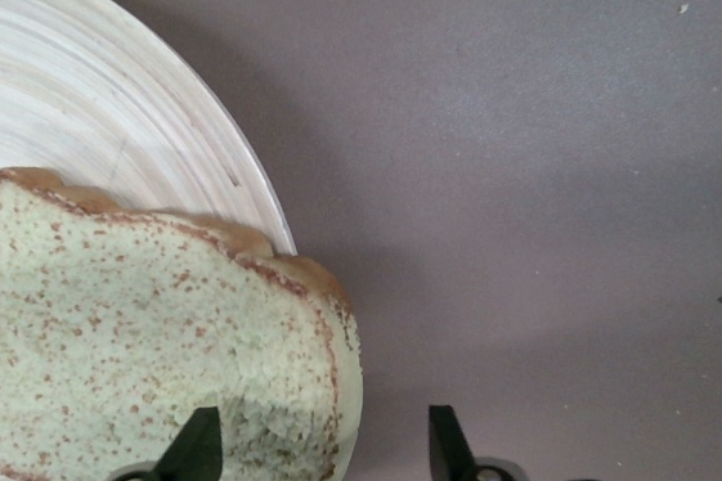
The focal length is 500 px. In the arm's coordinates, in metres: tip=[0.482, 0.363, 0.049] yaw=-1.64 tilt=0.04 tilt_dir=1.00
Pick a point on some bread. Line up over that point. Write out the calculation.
Bread: at (131, 319)
Spot straight below the gripper: (324, 426)
Offset right in the image ≈ -0.063 m
Offset up in the image ≈ 0.036 m
Image right, in the arm's axes = (cos(yaw), sin(yaw)) = (cos(-1.64), sin(-1.64)) = (-0.069, -0.998)
Image up, in the arm's axes = (-sin(yaw), cos(yaw)) = (0.998, -0.069)
Move = offset right × image right + offset up × image up = -0.063 × (-0.069, -0.998) + 0.036 × (0.998, -0.069) = (0.040, 0.060) m
New position = tip + move = (0.482, 0.363) + (0.040, 0.060) = (0.522, 0.423) m
Distance to move = √(0.040² + 0.060²) = 0.072 m
Already lined up (within 0.02 m)? 0.072 ≥ 0.02, so no
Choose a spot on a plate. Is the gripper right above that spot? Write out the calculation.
Plate: at (61, 82)
Spot straight below the gripper: (324, 426)
Offset right in the image ≈ -0.091 m
Offset up in the image ≈ 0.116 m
Image right, in the arm's axes = (cos(yaw), sin(yaw)) = (cos(-1.64), sin(-1.64)) = (-0.069, -0.998)
Image up, in the arm's axes = (-sin(yaw), cos(yaw)) = (0.998, -0.069)
Move = offset right × image right + offset up × image up = -0.091 × (-0.069, -0.998) + 0.116 × (0.998, -0.069) = (0.122, 0.083) m
New position = tip + move = (0.482, 0.363) + (0.122, 0.083) = (0.604, 0.446) m
Distance to move = √(0.122² + 0.083²) = 0.148 m
Lined up (within 0.02 m)? 0.148 ≥ 0.02, so no
